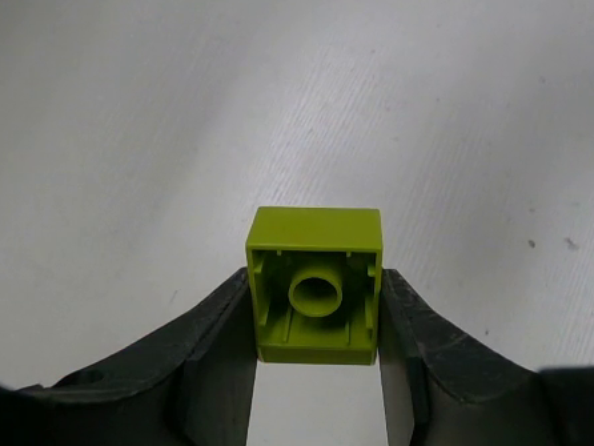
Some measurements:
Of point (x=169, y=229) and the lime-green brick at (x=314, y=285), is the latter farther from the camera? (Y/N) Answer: N.
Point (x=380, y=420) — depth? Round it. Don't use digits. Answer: Thirty-four centimetres.
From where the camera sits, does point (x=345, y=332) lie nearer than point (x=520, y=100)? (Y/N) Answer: Y.
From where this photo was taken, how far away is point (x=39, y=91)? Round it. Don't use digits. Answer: Forty-two centimetres.
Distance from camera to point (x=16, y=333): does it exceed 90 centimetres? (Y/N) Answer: N.
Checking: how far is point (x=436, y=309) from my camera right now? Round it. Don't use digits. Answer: Thirty-five centimetres.
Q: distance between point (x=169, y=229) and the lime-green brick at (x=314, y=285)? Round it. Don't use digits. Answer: Twenty-seven centimetres.
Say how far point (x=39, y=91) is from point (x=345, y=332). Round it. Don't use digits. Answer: Thirty-eight centimetres.
